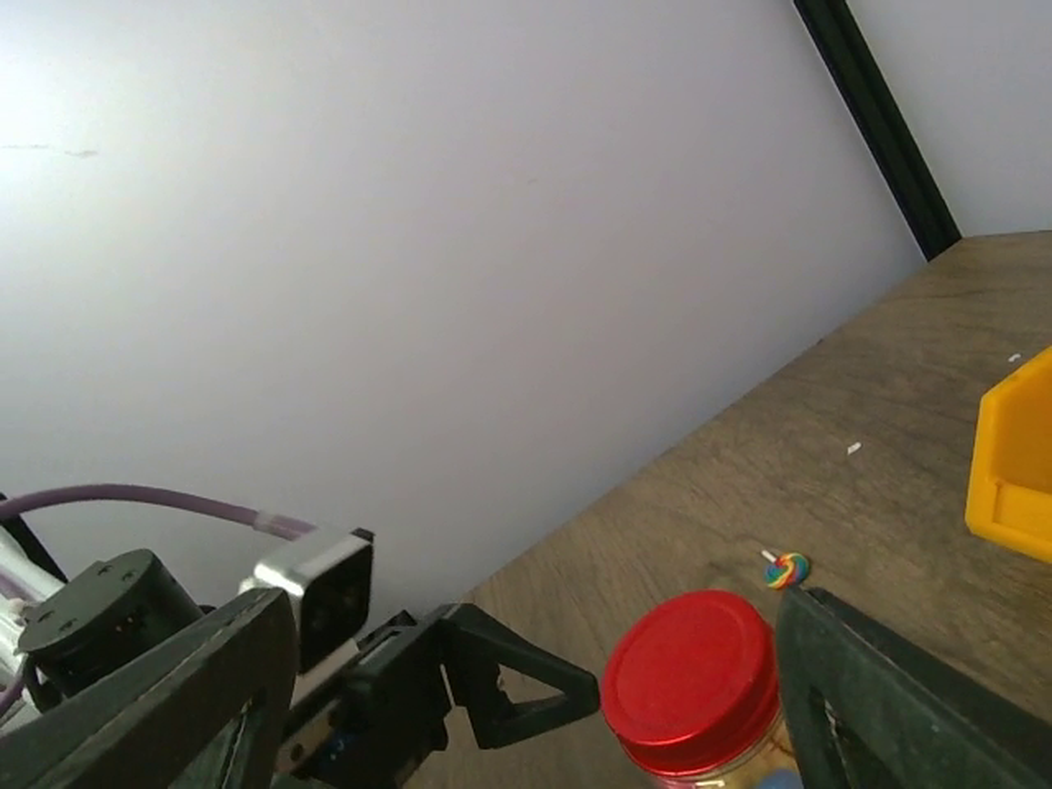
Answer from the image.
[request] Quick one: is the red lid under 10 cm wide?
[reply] Yes.
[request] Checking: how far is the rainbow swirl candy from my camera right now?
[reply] About 39.4 cm.
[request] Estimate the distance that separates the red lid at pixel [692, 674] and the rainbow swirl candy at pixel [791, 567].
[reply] About 22.0 cm.
